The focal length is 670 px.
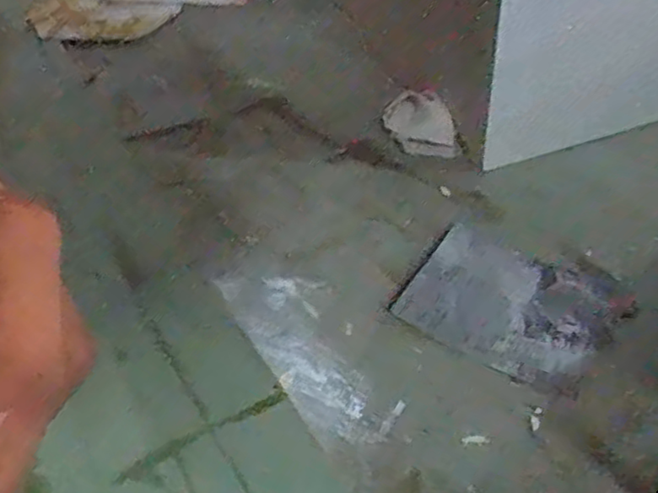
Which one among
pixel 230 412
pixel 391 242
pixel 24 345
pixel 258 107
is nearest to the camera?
pixel 24 345

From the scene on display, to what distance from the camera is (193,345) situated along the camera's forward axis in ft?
1.29

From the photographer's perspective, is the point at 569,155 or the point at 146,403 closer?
the point at 146,403

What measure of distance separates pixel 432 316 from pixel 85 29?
548mm

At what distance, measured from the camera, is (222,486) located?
12.90 inches

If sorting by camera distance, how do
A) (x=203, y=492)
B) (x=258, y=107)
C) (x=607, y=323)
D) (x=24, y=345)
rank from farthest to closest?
(x=258, y=107), (x=607, y=323), (x=203, y=492), (x=24, y=345)

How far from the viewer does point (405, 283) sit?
43.3 centimetres

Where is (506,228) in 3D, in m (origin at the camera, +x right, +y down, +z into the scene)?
(0.123, -0.013, 0.465)

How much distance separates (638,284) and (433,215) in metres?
0.14

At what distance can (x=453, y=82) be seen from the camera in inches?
23.67

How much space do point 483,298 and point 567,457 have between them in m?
0.11

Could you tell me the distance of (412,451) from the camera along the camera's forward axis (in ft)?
1.15

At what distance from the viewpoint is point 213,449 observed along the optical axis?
34.1cm

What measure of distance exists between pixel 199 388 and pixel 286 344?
6.0 centimetres

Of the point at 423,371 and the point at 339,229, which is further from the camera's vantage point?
the point at 339,229

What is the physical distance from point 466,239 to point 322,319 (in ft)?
0.39

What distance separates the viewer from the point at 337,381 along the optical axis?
38.3cm

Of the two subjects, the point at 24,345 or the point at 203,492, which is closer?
the point at 24,345

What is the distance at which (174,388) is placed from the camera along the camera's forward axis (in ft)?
1.22

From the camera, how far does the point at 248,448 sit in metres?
0.34

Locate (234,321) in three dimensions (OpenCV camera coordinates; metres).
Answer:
(-0.058, 0.046, 0.415)

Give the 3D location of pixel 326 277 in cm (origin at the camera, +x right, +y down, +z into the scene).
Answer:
(-0.1, 2.1, 44.7)
